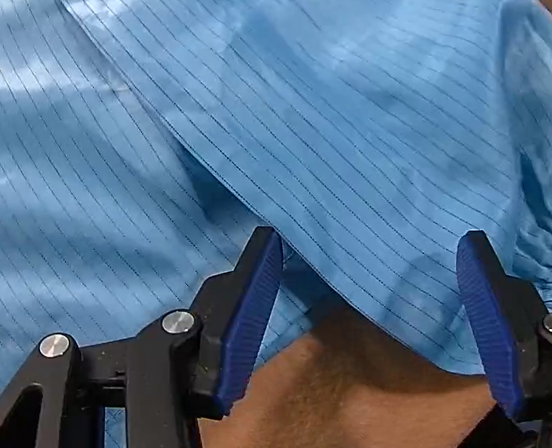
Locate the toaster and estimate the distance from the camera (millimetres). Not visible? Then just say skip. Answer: skip
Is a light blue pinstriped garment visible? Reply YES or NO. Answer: YES
